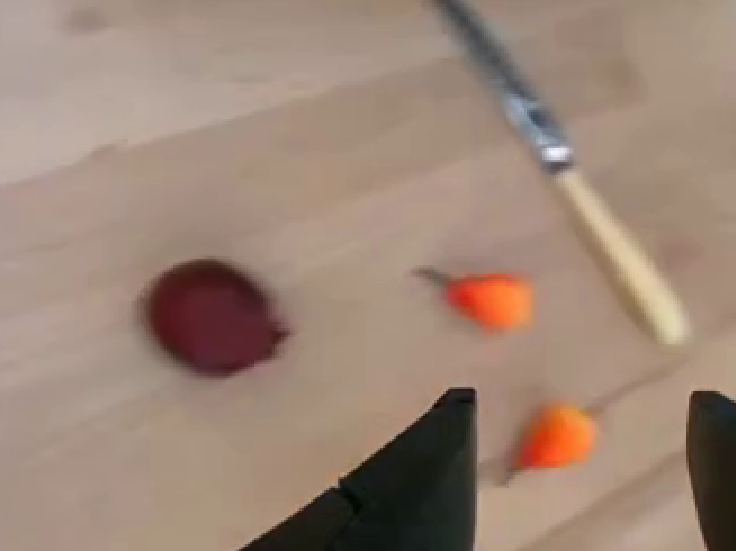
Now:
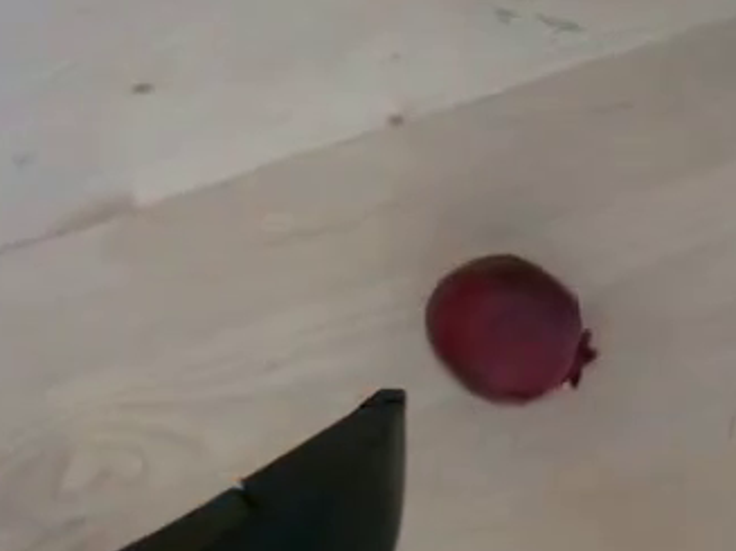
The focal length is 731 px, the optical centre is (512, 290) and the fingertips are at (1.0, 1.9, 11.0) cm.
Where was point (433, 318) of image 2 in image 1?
[152, 313]
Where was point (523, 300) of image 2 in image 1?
[225, 295]
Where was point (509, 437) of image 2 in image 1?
[226, 410]
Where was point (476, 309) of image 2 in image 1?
[187, 304]
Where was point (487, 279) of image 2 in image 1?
[193, 280]
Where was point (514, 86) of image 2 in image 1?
[205, 126]
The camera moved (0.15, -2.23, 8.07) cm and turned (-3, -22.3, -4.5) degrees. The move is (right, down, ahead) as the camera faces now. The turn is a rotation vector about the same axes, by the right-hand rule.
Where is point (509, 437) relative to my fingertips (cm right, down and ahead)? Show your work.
Same point in image 1: (226, 410)
Lens distortion: small
Corrected for the turn = (226, 410) rotated by (3, 22.3, 4.5) degrees = (518, 353)
Disparity in y = 353 - 437 = -84 px
Pixels from centre = 353 - 290 = 63 px
Depth = (focal length * move down - pixels from centre * move ahead) / disparity = (731 * (-2.23) - 63 * 8.07) / (-84) = (-1630.13 - 508.41) / (-84) = -2138.54 / (-84) = 25.5 cm
Right of the camera = (x - centre x) * depth / focal length = (509 - 512) * 25.5 / 731 = -0.1 cm
Down from the camera = (y - centre y) * depth / focal length = (437 - 290) * 25.5 / 731 = 5.1 cm
From the fingertips = (right, down, depth) - fingertips = (-0.1, 5.1, 25.5) - (1.0, 1.9, 11.0) = (-1.1, 3.2, 14.5) cm
Between the fingers? no
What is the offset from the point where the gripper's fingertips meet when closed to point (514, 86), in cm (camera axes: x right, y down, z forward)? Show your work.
Same point in image 1: (205, 126)
Lens distortion: small
Corrected for the turn = (205, 126) rotated by (3, 22.3, 4.5) degrees = (518, 88)
Disparity in x = 518 - 514 = 4 px, too small to triangulate
Depth ~ 24.6 cm
Right of the camera = (x - centre x) * depth / focal length = (514 - 512) * 24.6 / 731 = 0.1 cm
Down from the camera = (y - centre y) * depth / focal length = (86 - 290) * 24.6 / 731 = -6.9 cm
From the fingertips = (right, down, depth) - fingertips = (0.1, -6.9, 24.6) - (1.0, 1.9, 11.0) = (-0.9, -8.8, 13.6) cm
Between the fingers? no
